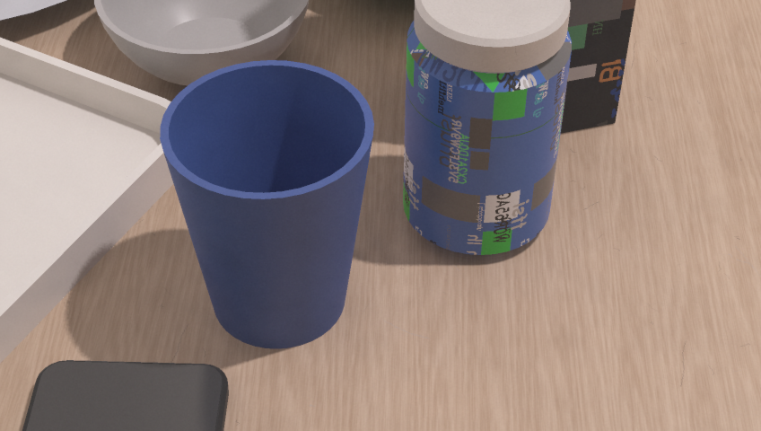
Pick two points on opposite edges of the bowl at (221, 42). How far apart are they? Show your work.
True size ≈ 7.7 cm
Opposite edges: (115, 42), (290, 42)
Size in pixels = 290 - 115 = 175 px
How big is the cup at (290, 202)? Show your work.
True size ≈ 10.4 cm
Opposite edges: (245, 63), (330, 327)
Size in pixels = √((330 - 245)² + (327 - 63)²) = 277 px
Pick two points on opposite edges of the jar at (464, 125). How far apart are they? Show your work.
True size ≈ 5.9 cm
Opposite edges: (404, 124), (559, 128)
Size in pixels = √((559 - 404)² + (128 - 124)²) = 155 px
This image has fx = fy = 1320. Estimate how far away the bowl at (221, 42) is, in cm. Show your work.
Distance = focal length · true size / size in pixels = 1320 · 7.7 / 175 = 58.1 cm
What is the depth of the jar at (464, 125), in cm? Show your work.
Distance = focal length · true size / size in pixels = 1320 · 5.9 / 155 = 50.2 cm
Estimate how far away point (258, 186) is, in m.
0.507
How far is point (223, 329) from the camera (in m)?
0.502
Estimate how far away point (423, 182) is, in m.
0.510
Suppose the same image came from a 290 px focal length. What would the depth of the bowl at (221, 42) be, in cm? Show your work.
Distance = focal length · true size / size in pixels = 290 · 7.7 / 175 = 12.8 cm
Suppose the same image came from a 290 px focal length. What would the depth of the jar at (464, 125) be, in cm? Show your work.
Distance = focal length · true size / size in pixels = 290 · 5.9 / 155 = 11.0 cm
